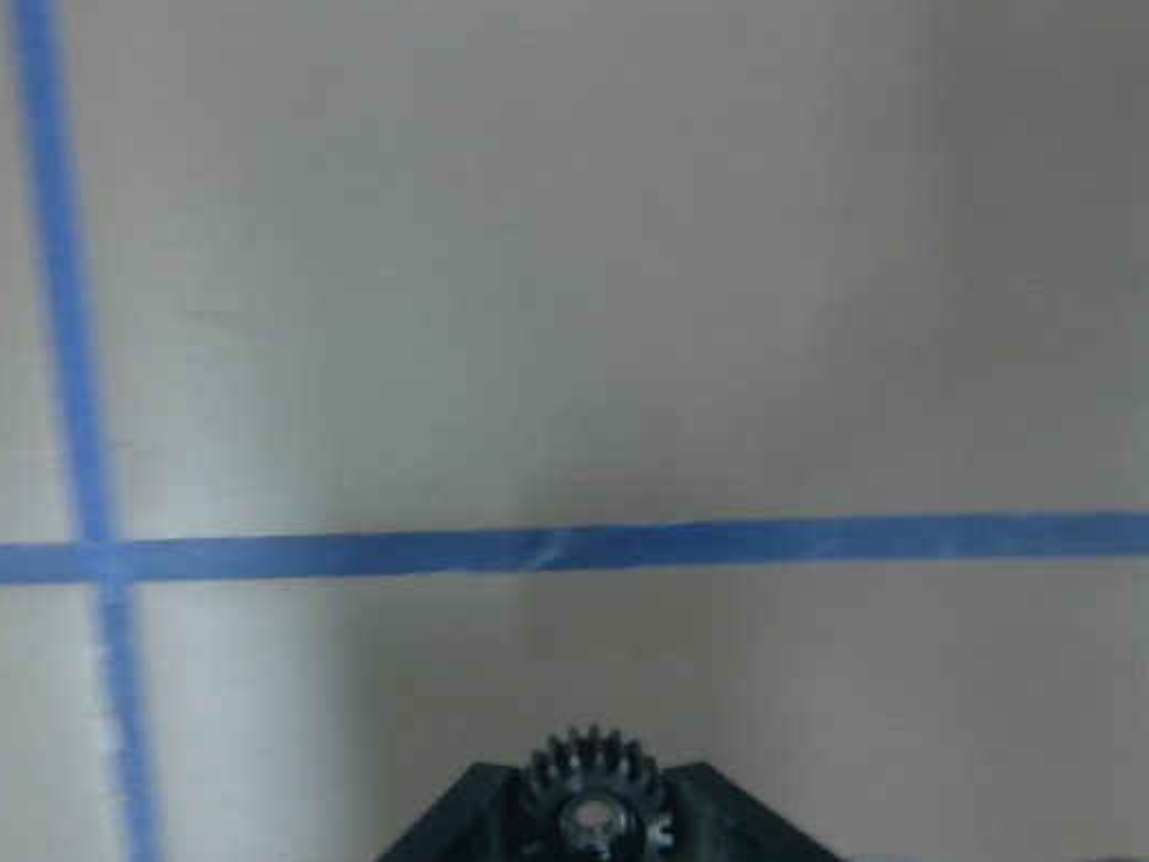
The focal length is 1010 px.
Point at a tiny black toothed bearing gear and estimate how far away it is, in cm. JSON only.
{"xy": [596, 817], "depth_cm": 14.0}
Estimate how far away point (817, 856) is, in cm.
11.5
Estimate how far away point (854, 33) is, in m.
0.21
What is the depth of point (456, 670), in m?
0.23
